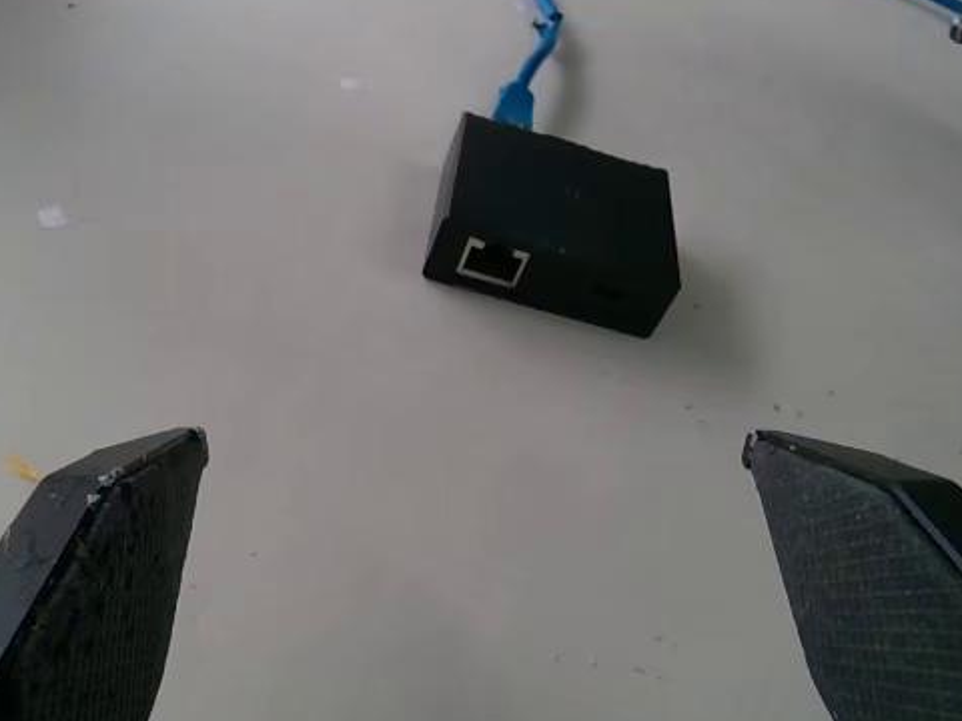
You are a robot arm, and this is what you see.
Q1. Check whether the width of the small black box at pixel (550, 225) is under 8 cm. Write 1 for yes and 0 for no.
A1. 1

